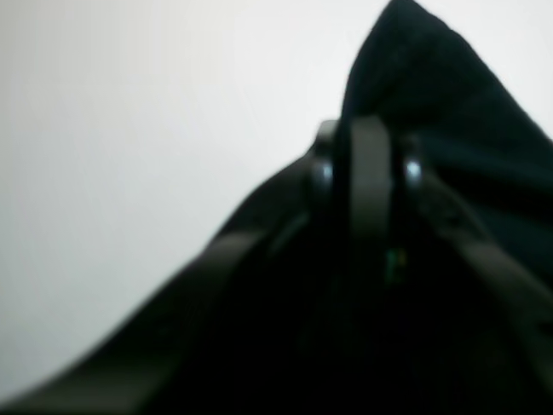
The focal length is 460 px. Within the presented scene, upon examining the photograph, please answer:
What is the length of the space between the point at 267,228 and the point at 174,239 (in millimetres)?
104

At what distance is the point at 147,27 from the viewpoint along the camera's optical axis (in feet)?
0.723

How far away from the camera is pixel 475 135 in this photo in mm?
171

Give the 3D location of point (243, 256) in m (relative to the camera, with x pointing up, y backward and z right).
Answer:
(-0.008, -0.082, -0.005)

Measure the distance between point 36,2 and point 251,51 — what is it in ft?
0.352

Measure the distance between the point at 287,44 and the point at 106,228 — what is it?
10.8 centimetres

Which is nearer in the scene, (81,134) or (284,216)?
(284,216)

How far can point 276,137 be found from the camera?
0.639 ft

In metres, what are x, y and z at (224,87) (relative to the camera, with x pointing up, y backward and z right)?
(0.053, -0.205, -0.022)

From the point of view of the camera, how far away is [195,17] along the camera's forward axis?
0.718ft

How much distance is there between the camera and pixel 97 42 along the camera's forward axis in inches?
8.72

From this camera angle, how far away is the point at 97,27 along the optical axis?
0.224m

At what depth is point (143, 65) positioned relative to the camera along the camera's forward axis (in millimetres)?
214

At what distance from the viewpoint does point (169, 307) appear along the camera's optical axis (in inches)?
2.74

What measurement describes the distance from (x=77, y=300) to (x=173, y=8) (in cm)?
13.4

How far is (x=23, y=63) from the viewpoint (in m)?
0.223

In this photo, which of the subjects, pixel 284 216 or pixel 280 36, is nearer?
pixel 284 216

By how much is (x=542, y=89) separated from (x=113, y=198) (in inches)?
7.27

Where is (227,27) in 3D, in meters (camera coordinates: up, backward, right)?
(0.083, -0.215, -0.022)

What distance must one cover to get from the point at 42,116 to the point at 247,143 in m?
0.089
